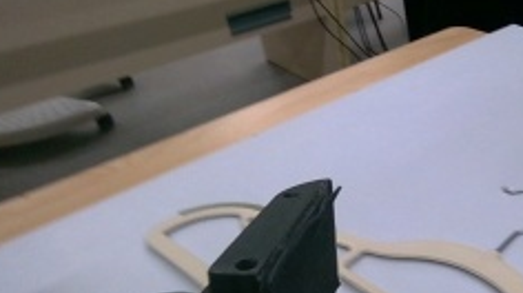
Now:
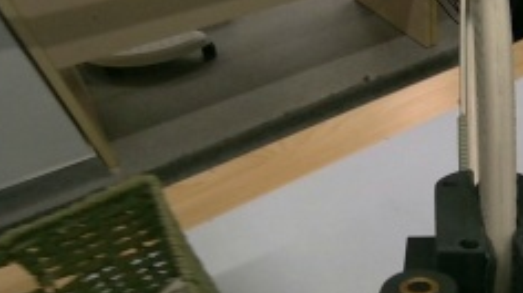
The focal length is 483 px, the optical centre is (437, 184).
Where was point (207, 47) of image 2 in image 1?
[102, 119]
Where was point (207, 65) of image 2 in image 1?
[102, 137]
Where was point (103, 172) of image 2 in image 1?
out of view
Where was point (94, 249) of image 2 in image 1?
out of view
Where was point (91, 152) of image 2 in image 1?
out of view
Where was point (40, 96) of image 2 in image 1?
out of view
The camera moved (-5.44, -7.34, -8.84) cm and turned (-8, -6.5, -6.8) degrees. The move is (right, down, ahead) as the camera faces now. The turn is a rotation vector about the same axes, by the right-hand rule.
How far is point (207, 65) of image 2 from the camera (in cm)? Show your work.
Same point in image 1: (102, 137)
Lens distortion: small
Without the rotation = (102, 137) rotated by (8, 6.5, 6.8) degrees = (181, 38)
Disparity in y = 38 - 65 = -27 px
Pixels from centre = 38 - 184 = -146 px
Depth = (focal length · move down - pixels from centre · move ahead) / disparity = (483 · (-7.34) - (-146) · (-8.84)) / (-27) = (-3545.22 - 1290.64) / (-27) = -4835.86 / (-27) = 179.1 cm
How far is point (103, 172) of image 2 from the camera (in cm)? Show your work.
Same point in image 1: out of view, so can't triangulate
Estimated depth ≈ 136.6 cm
